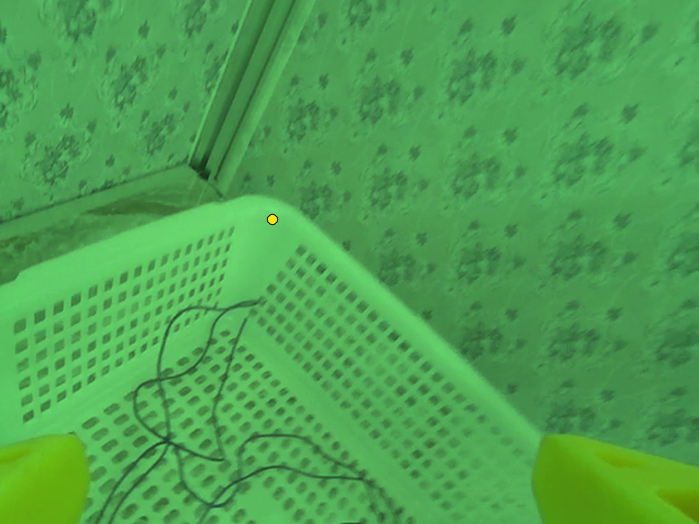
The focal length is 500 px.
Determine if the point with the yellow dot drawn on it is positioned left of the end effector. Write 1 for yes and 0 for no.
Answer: 1
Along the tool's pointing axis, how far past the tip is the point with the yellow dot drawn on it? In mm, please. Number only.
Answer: 285
